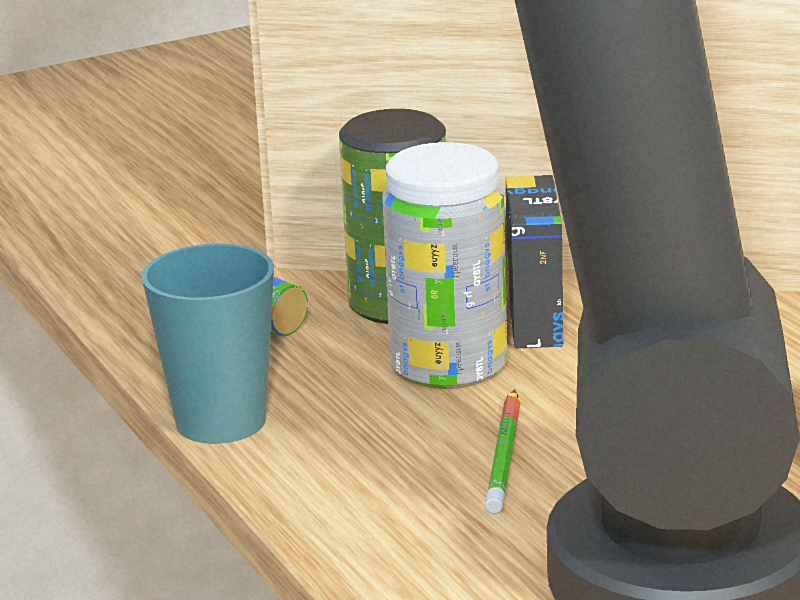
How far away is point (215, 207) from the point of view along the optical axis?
5.153ft

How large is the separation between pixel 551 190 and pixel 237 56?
56.1cm

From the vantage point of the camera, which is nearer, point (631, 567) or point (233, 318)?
point (631, 567)

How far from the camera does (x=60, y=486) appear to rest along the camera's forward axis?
6.605 feet

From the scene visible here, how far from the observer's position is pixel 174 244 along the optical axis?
151.6cm

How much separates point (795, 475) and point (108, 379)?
424 mm

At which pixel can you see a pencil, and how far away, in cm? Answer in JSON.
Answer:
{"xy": [503, 453], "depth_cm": 122.3}

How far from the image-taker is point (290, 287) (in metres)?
1.372

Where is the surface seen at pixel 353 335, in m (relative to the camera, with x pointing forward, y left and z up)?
(1.380, 0.029, -0.022)

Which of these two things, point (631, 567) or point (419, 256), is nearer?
point (631, 567)

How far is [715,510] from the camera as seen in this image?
3.395 ft

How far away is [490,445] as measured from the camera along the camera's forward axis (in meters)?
1.249

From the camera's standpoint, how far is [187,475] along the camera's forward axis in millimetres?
1262

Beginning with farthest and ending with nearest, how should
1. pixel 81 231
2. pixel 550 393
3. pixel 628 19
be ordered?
pixel 81 231
pixel 550 393
pixel 628 19

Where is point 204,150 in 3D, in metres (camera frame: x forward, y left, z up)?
(1.669, 0.147, 0.112)

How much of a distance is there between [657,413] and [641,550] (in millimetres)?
91

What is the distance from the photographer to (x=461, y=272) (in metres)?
1.273

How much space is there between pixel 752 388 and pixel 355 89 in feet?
1.565

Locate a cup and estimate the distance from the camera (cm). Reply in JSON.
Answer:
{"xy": [213, 337], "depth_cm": 122.5}
